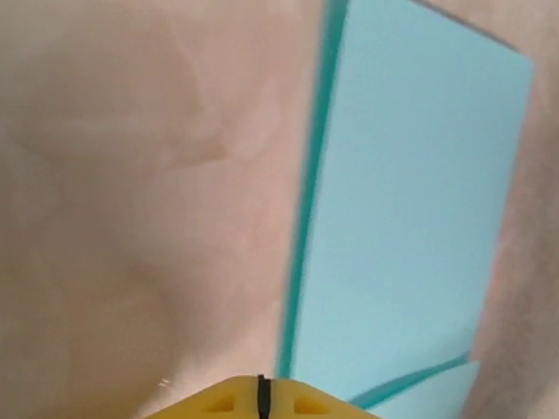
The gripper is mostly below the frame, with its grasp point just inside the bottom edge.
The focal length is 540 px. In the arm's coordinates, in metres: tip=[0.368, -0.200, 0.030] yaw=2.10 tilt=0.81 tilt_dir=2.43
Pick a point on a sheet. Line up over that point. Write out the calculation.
Sheet: pixel (413, 193)
Going straight down, the gripper lands at: (210, 376)
Gap right in the image ≈ 0.067 m
Gap up in the image ≈ 0.028 m
Image right, in the arm's axes = (cos(yaw), sin(yaw)) = (cos(2.10), sin(2.10)) = (-0.505, 0.863)
Image up, in the arm's axes = (-sin(yaw), cos(yaw)) = (-0.863, -0.505)
Move = gap right * image right + gap up * image up = 0.067 * (-0.505, 0.863) + 0.028 * (-0.863, -0.505) = (-0.058, 0.044) m
Goal = tip + move = (0.368, -0.200) + (-0.058, 0.044) = (0.310, -0.156) m
Distance to move = sqrt((-0.058)^2 + 0.044^2) = 0.073 m
Lined up before the move (within 0.02 m)? 0.073 >= 0.02, so no
